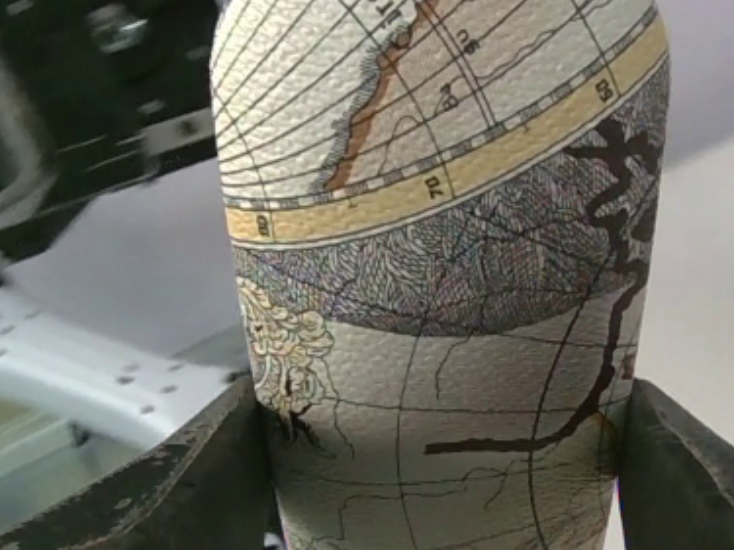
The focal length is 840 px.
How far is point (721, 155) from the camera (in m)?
0.762
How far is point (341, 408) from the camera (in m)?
0.119
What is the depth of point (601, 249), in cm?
11.2
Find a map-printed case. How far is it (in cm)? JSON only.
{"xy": [445, 220], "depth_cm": 10.5}
